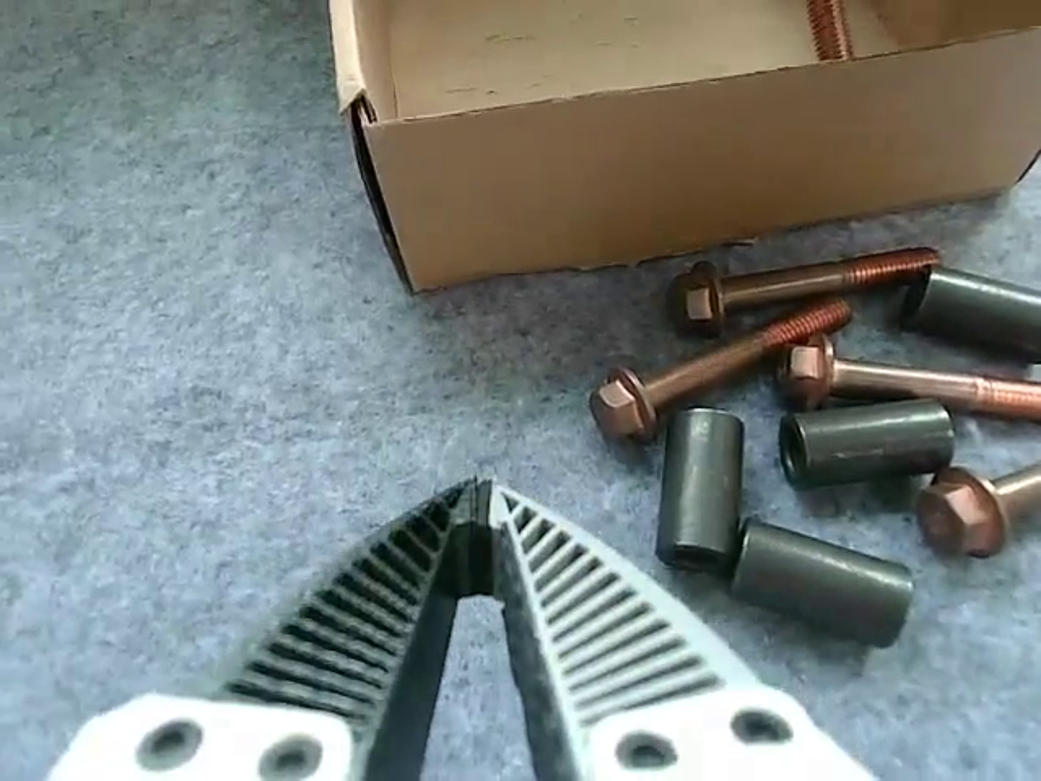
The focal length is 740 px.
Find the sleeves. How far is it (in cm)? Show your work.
Location: (701, 487)
Edge pixels: (695, 568), (709, 408)
Span in pixels = √((709 − 695)² + (568 − 408)²) = 161 px
Actual span ≈ 3.5 cm
Depth = focal length × actual span / span in pixels = 740 × 3.5 / 161 = 16.1 cm
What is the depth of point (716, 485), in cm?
15.6
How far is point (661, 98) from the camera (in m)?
0.149
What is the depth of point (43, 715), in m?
0.153
